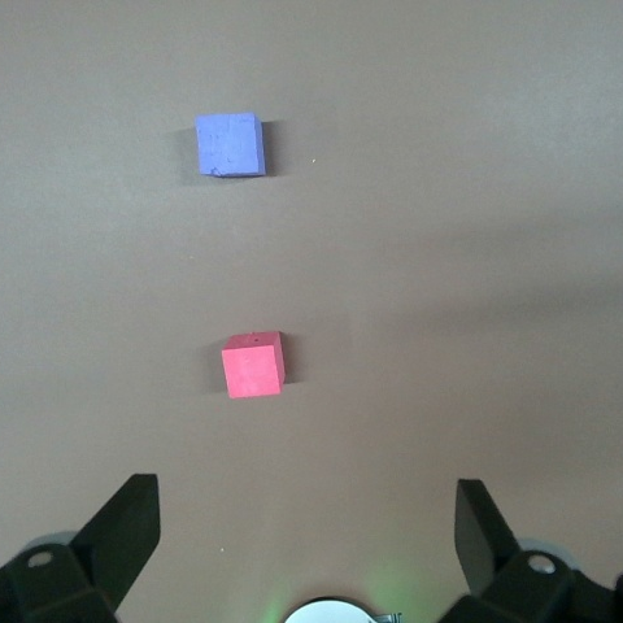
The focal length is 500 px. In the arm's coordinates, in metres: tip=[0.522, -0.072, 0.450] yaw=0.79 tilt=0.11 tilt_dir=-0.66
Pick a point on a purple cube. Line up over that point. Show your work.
Purple cube: at (230, 144)
Going straight down, the gripper lands at: (326, 296)
Offset right in the image ≈ -0.094 m
Offset up in the image ≈ 0.169 m
Image right, in the arm's axes = (cos(yaw), sin(yaw)) = (cos(0.79), sin(0.79)) = (0.704, 0.710)
Image up, in the arm's axes = (-sin(yaw), cos(yaw)) = (-0.710, 0.704)
Move = offset right * image right + offset up * image up = -0.094 * (0.704, 0.710) + 0.169 * (-0.710, 0.704) = (-0.186, 0.052) m
New position = tip + move = (0.522, -0.072) + (-0.186, 0.052) = (0.336, -0.020) m
Distance to move = sqrt((-0.186)^2 + 0.052^2) = 0.193 m
Lined up to begin with (within 0.02 m)? 0.193 >= 0.02, so no
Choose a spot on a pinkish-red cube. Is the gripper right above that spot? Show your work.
Pinkish-red cube: at (255, 365)
Going straight down, the gripper lands at: (326, 296)
Offset right in the image ≈ -0.082 m
Offset up in the image ≈ -0.070 m
Image right, in the arm's axes = (cos(yaw), sin(yaw)) = (cos(0.79), sin(0.79)) = (0.704, 0.710)
Image up, in the arm's axes = (-sin(yaw), cos(yaw)) = (-0.710, 0.704)
Move = offset right * image right + offset up * image up = -0.082 * (0.704, 0.710) + (-0.070) * (-0.710, 0.704) = (-0.008, -0.108) m
New position = tip + move = (0.522, -0.072) + (-0.008, -0.108) = (0.514, -0.180) m
Distance to move = sqrt((-0.008)^2 + (-0.108)^2) = 0.108 m
Lined up (within 0.02 m)? 0.108 >= 0.02, so no
